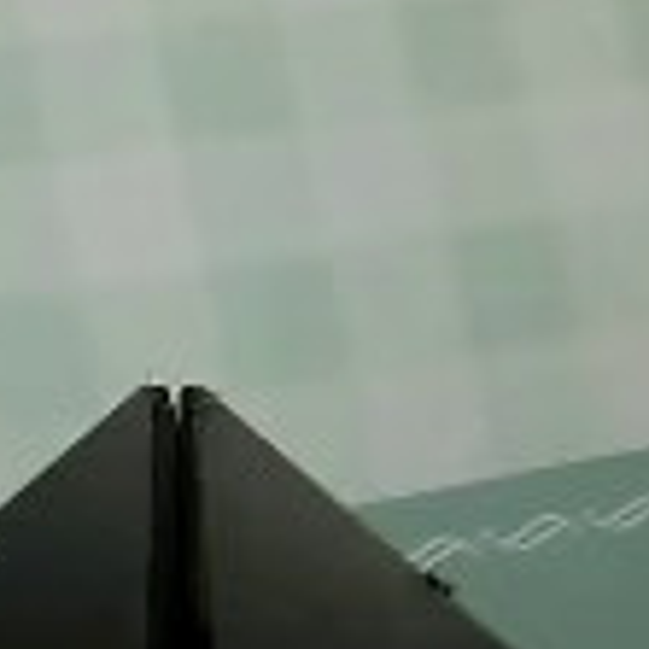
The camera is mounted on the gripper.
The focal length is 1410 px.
Q: is pixel (137, 143) closer than 0.9 m to the camera
A) No B) Yes
A: B) Yes
Q: Please tell me the depth of pixel (482, 558) as seen from the camera.
A) 0.279 m B) 0.430 m C) 0.118 m D) 0.182 m
A: B) 0.430 m
Q: i need the depth for pixel (546, 365)
A) 0.443 m B) 0.813 m
A: A) 0.443 m
Q: How far is pixel (108, 14) from where the picture was taken?
A) 0.412 m B) 0.797 m
A: A) 0.412 m
Q: Estimate the distance between the camera and pixel (137, 371).
A) 0.405 m B) 0.214 m
A: A) 0.405 m
Q: What is the depth value of pixel (20, 371)?
A) 0.394 m B) 0.748 m
A: A) 0.394 m
Q: How far away from the viewer does pixel (8, 453) sit?
A) 0.752 m B) 0.203 m C) 1.446 m D) 0.391 m
A: D) 0.391 m
